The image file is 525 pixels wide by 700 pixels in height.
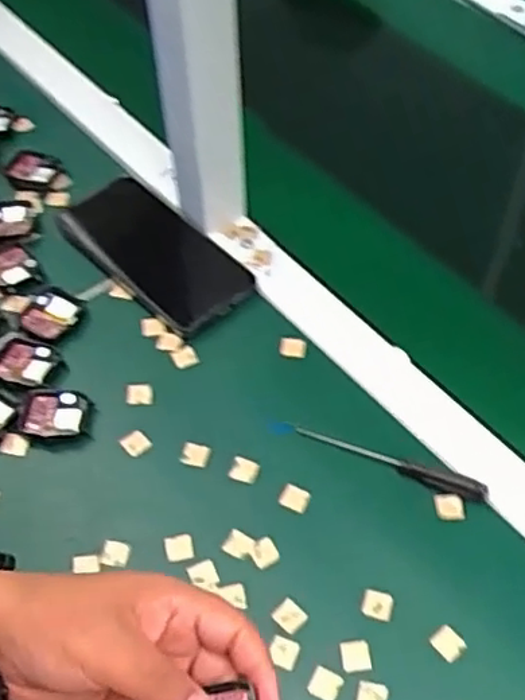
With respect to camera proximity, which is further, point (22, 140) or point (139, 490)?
point (22, 140)

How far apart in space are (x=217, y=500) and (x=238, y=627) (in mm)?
133

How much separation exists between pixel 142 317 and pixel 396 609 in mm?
294

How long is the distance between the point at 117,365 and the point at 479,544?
283mm

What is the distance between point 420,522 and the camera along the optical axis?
0.490 meters

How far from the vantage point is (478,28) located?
869 mm

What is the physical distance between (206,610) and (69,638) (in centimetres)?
6.6

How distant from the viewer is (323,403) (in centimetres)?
54.5

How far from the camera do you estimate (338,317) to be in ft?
1.964

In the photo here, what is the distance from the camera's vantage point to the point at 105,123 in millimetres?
766

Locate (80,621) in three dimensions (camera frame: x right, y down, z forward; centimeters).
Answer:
(-8.3, 12.5, 35.5)

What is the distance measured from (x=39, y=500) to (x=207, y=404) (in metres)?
0.128

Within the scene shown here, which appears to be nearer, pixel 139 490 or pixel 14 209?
pixel 139 490

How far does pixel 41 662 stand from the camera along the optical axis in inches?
14.03

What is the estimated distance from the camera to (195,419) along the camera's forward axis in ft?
1.789

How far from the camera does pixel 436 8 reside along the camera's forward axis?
88.4 centimetres

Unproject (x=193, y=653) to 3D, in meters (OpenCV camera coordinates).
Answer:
(-0.035, 0.154, 0.388)

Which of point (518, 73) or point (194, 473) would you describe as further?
point (518, 73)

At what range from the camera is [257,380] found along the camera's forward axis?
564 mm

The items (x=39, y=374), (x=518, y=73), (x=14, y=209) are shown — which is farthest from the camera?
(x=518, y=73)

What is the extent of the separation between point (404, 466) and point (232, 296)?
188mm

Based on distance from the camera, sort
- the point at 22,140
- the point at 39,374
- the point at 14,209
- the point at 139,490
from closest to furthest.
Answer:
the point at 139,490, the point at 39,374, the point at 14,209, the point at 22,140

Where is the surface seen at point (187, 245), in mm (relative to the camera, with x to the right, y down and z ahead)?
(-58, -81, 628)
